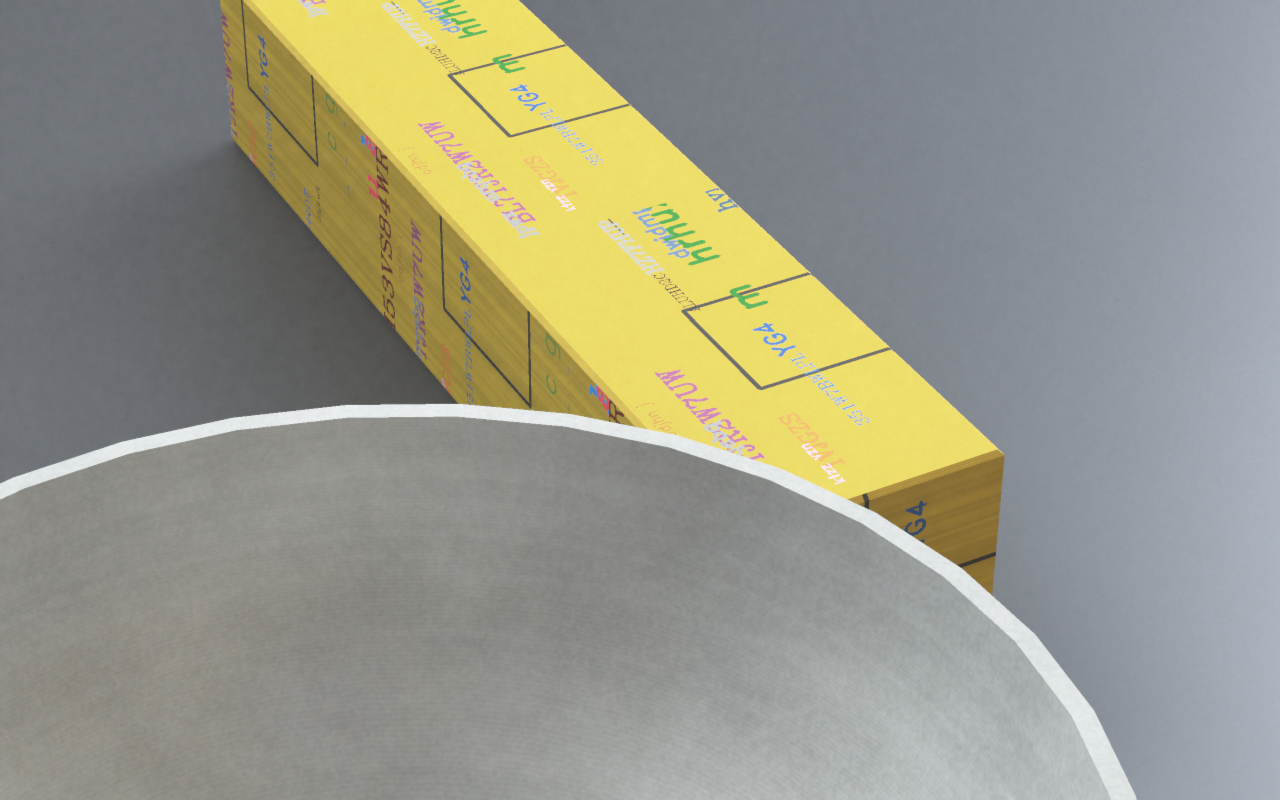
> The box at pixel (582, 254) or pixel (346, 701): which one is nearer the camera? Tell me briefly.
Pixel (346, 701) is closest.
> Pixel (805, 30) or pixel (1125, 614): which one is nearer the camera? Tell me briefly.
Pixel (1125, 614) is closest.
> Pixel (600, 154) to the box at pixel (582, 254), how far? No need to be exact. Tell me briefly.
Looks like 3 cm.
